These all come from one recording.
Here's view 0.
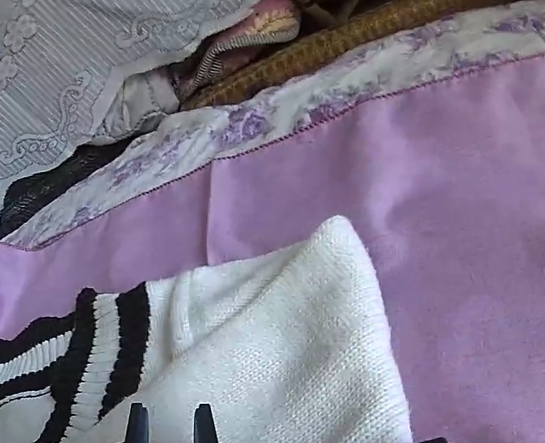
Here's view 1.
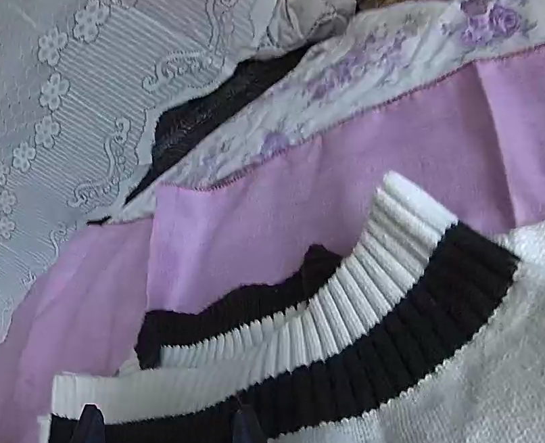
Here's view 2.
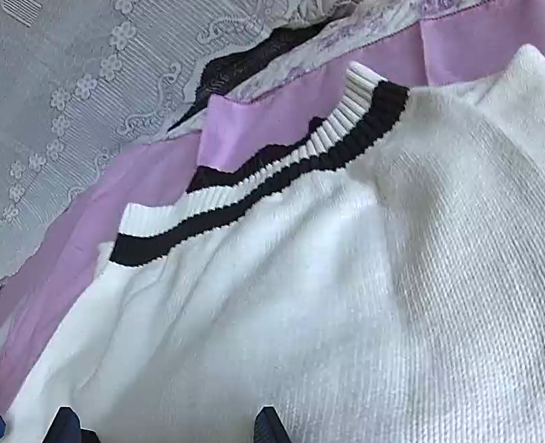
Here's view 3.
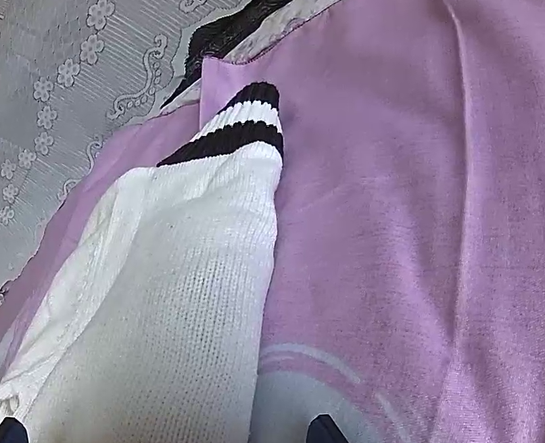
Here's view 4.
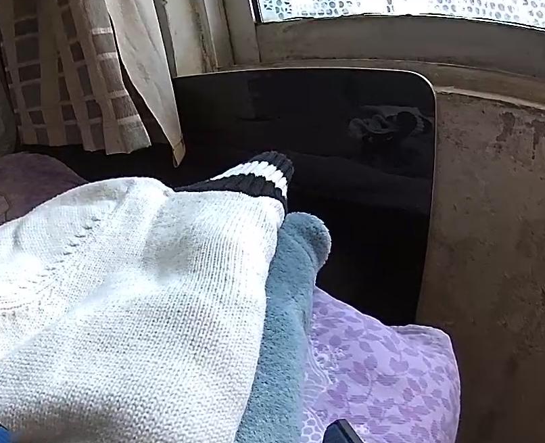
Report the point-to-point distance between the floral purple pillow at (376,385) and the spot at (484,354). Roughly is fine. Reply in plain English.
Going straight from the floral purple pillow at (376,385) to the spot at (484,354) covers 14 inches.
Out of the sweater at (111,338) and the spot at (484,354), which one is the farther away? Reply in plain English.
Of the pair the sweater at (111,338) and the spot at (484,354), the one farther out is the spot at (484,354).
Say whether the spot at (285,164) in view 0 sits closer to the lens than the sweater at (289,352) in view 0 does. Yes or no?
No
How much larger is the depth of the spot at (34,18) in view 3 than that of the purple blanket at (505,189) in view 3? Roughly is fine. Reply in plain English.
The camera's distance to the spot at (34,18) in view 3 is greater than its distance to the purple blanket at (505,189) in view 3 by 15 inches.
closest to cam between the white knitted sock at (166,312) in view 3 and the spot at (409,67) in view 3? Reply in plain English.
The nearer to the camera, of the white knitted sock at (166,312) in view 3 and the spot at (409,67) in view 3, is the white knitted sock at (166,312) in view 3.
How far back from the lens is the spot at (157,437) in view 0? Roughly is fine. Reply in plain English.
Looking through the camera, the spot at (157,437) in view 0 is about 5 inches away.
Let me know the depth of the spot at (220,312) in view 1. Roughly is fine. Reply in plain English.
From where the picture was taken, the spot at (220,312) in view 1 is about 9 inches away.
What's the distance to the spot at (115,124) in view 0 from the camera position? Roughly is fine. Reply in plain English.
The depth of the spot at (115,124) in view 0 is 18 inches.
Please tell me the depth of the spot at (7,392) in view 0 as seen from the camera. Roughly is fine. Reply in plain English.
The spot at (7,392) in view 0 lies at roughly 9 inches from the camera.
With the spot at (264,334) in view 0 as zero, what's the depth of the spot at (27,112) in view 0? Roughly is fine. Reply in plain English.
The camera's distance to the spot at (27,112) in view 0 is greater than its distance to the spot at (264,334) in view 0 by 11 inches.
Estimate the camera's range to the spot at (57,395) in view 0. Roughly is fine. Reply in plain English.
Measured from the camera, the spot at (57,395) in view 0 is 8 inches away.
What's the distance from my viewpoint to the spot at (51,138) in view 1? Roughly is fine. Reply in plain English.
The distance from the camera to the spot at (51,138) in view 1 is 19 inches.
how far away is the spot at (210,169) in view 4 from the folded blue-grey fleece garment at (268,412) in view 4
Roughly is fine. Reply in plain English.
The spot at (210,169) in view 4 lies at a distance from the folded blue-grey fleece garment at (268,412) in view 4 of about 20 inches.
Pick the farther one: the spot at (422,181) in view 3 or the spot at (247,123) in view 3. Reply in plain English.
Comparing how far the spot at (422,181) in view 3 and the spot at (247,123) in view 3 are from the camera, the farther is the spot at (247,123) in view 3.
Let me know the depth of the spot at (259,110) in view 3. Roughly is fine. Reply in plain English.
Looking through the camera, the spot at (259,110) in view 3 is about 10 inches away.
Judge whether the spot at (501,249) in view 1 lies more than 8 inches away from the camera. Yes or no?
No
